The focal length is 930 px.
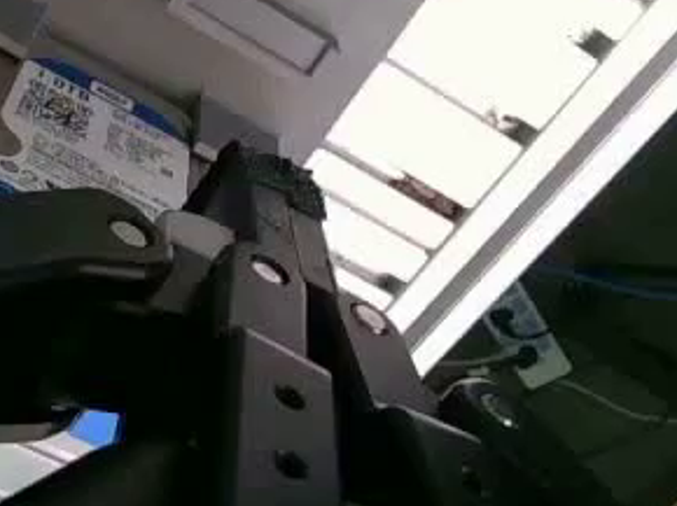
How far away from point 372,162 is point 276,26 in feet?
0.241

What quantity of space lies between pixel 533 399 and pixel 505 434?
56.72 inches

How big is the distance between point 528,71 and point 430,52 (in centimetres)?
3.7

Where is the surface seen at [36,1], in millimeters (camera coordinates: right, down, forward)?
(-101, -84, 299)

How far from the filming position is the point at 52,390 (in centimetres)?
10.4

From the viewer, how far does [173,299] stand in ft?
0.357

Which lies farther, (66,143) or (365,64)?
(365,64)

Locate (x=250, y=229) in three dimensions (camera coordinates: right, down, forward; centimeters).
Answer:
(-1.3, -0.3, 13.6)

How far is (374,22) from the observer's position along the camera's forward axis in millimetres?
319

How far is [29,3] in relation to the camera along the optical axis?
29.5 cm

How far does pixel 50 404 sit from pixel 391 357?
0.044 metres

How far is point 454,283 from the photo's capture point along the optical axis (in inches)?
15.47

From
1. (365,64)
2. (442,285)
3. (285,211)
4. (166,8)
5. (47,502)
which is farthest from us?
(442,285)

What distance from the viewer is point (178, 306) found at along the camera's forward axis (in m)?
0.108

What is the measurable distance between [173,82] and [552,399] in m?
1.297

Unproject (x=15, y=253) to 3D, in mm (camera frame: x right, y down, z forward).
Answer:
(-34, 0, 94)

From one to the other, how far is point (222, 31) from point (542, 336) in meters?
1.187

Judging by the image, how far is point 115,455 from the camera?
0.085 m

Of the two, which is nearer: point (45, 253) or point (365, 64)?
point (45, 253)

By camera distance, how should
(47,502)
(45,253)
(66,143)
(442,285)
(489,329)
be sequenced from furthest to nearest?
(489,329), (442,285), (66,143), (45,253), (47,502)

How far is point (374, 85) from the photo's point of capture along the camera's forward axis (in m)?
0.340

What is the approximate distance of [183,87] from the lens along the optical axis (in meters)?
0.322

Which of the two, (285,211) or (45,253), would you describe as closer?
(45,253)
